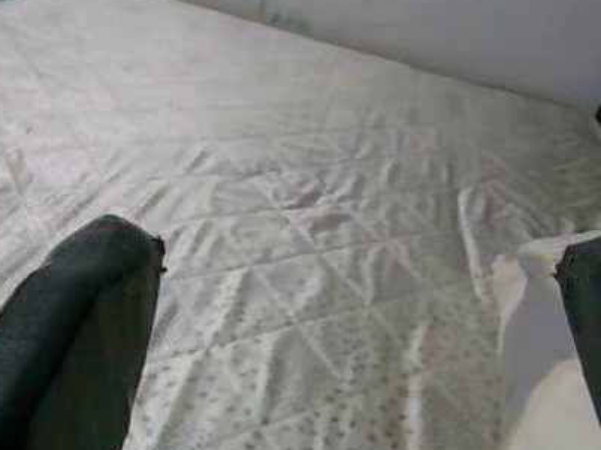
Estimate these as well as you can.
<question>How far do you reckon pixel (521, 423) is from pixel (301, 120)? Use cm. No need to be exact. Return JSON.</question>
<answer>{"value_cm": 66}</answer>
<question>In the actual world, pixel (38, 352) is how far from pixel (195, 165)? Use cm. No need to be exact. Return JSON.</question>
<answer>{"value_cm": 78}</answer>
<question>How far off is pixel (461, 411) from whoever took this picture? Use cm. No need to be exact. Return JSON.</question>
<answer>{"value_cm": 57}</answer>
